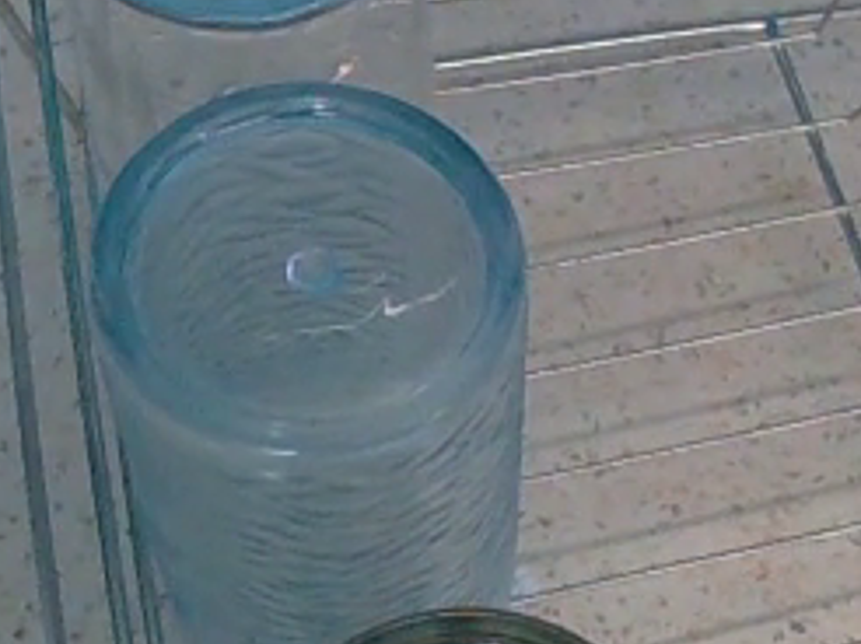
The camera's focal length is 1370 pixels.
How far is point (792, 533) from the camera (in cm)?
37.4
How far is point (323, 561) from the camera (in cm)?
22.2
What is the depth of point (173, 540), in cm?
23.2
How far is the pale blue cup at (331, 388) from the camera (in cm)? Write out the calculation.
Physical size ≈ 6.1 cm
Edge pixels: (117, 421), (522, 359)
Apparent size = √((522 - 117)² + (421 - 359)²) = 410 px
Depth = focal length · physical size / apparent size = 1370 · 6.1 / 410 = 20.4 cm
